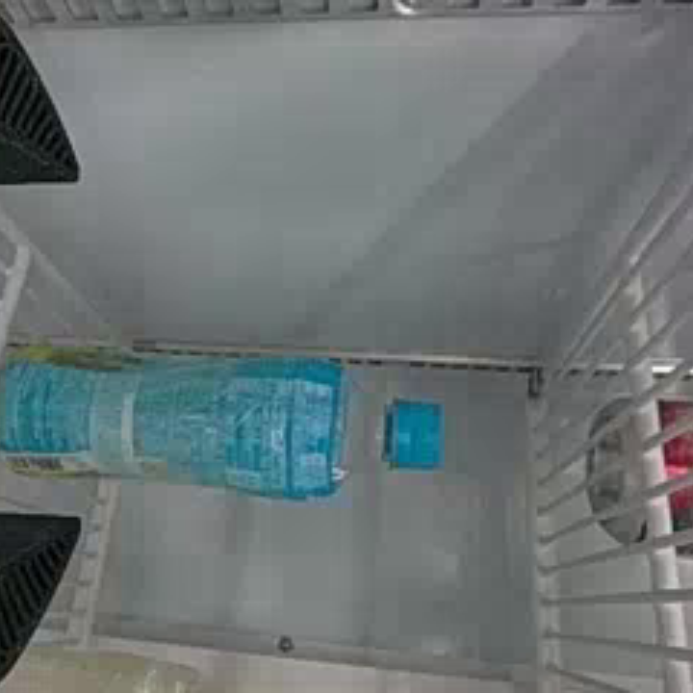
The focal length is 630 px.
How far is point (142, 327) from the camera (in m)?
0.41
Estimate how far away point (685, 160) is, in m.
0.21
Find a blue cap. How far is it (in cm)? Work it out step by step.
Position in the image: (414, 417)
Edges: (412, 402), (412, 469)
Apparent span = 469 - 402 = 67 px
Real span: about 2.9 cm
Distance = focal length * real span / apparent span = 630 * 2.9 / 67 = 27.3 cm
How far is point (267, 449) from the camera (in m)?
0.26
